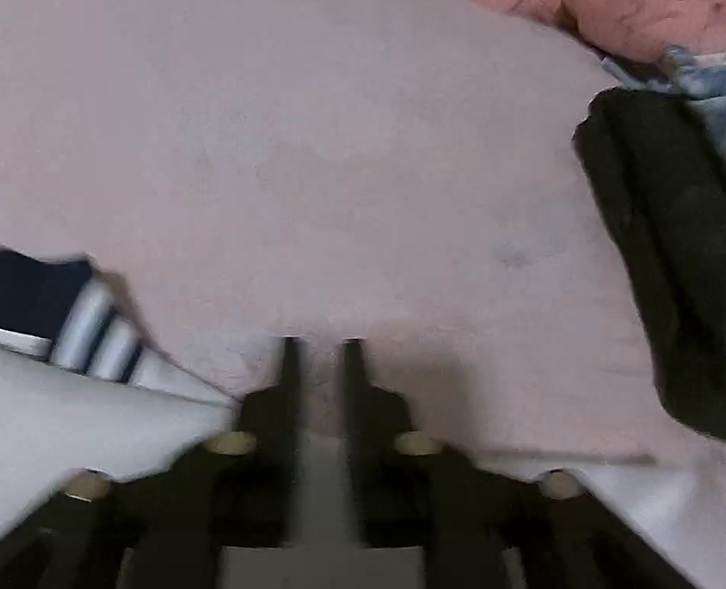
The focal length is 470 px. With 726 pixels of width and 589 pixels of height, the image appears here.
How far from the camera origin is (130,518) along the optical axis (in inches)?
2.75

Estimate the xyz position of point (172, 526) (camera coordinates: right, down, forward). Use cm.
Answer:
(-2.9, 3.9, 6.5)

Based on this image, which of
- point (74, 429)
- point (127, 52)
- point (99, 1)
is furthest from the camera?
point (99, 1)

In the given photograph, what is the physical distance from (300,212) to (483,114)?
0.703ft

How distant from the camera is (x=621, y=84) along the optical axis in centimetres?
55.1

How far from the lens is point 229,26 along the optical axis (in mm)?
371

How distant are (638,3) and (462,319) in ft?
1.901

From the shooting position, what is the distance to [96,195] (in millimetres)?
223

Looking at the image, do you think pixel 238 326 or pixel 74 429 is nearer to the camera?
pixel 74 429

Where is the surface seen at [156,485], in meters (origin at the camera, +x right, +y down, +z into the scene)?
(-0.037, 0.036, 0.075)

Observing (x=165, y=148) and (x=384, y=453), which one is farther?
(x=165, y=148)

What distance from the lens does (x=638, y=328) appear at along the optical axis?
0.266m

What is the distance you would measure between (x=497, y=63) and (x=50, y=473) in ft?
1.719

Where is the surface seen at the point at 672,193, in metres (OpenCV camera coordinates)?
(0.200, -0.056, 0.249)

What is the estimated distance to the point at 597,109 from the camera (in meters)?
0.342

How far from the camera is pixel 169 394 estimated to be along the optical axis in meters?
0.158

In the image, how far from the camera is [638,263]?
0.901 feet

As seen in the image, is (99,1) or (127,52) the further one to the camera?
(99,1)

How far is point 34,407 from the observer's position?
0.137 metres

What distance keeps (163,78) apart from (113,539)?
327 millimetres

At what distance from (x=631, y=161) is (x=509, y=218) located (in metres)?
0.109

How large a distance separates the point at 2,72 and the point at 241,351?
310mm

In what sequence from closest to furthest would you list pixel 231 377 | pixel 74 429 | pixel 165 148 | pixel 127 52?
pixel 74 429 → pixel 231 377 → pixel 165 148 → pixel 127 52
